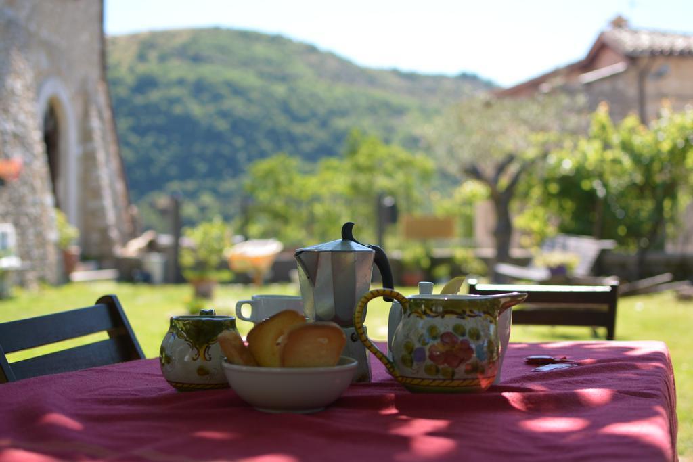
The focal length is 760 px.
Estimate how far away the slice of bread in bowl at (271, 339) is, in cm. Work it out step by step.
Endpoints: (289, 309), (257, 365)
Actual size ≈ 10.5 cm
Size in pixels = √((289 − 257)² + (365 − 309)²) = 64 px
Distance from the camera = focal length × actual size ÷ size in pixels = 760 × 10.5 ÷ 64 = 124.7 cm
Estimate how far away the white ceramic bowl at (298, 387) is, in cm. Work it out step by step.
Endpoints: (226, 376), (357, 371)
Actual size ≈ 20.4 cm
Size in pixels = √((357 − 226)² + (376 − 371)²) = 131 px
Distance from the camera = focal length × actual size ÷ size in pixels = 760 × 20.4 ÷ 131 = 118.4 cm
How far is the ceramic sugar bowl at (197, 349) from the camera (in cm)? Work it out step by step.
Endpoints: (201, 310), (200, 389)
Actual size ≈ 14.3 cm
Size in pixels = √((201 − 200)² + (389 − 310)²) = 79 px
Distance from the camera = focal length × actual size ÷ size in pixels = 760 × 14.3 ÷ 79 = 137.6 cm
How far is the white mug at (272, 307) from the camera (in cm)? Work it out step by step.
Endpoints: (235, 313), (302, 299)
Actual size ≈ 14.1 cm
Size in pixels = √((302 − 235)² + (313 − 299)²) = 68 px
Distance from the camera = focal length × actual size ÷ size in pixels = 760 × 14.1 ÷ 68 = 157.6 cm
